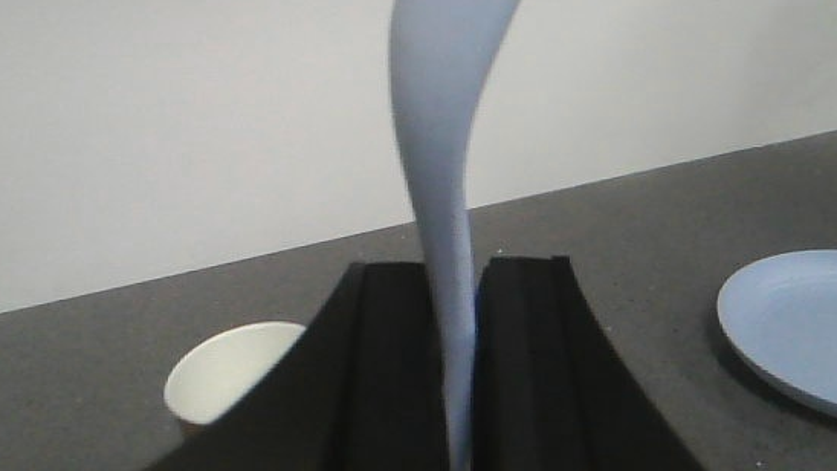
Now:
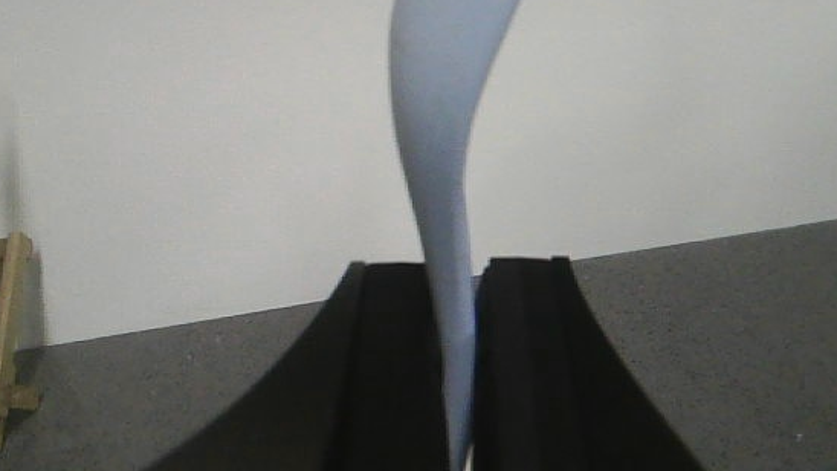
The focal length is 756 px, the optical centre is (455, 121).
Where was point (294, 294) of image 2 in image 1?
[142, 270]
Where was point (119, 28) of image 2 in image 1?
out of view
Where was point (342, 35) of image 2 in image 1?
[176, 37]
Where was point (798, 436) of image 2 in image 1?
hidden
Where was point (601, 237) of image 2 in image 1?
hidden
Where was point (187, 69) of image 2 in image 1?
[32, 70]
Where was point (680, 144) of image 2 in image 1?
[477, 122]
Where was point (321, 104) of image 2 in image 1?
[159, 98]
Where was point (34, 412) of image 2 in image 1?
out of view
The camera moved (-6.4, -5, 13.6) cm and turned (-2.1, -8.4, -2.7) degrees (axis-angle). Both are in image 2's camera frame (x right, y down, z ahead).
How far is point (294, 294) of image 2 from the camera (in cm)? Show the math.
Same point in image 1: (142, 270)
Lens distortion: small
Corrected for the turn = (142, 270) rotated by (2.1, 8.4, 2.7) degrees = (261, 223)
Shift in y = 223 - 294 = -71 px
Pixels from centre = 223 - 121 = 102 px
Depth = (focal length * move down - pixels from centre * move ahead) / shift = (756 * (-5) - 102 * 13.6) / (-71) = (-3780 - 1387.2) / (-71) = -5167.2 / (-71) = 72.8 cm
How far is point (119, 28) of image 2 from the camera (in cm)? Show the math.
Same point in image 1: out of view, so can't triangulate
Depth by eye: about 63.1 cm
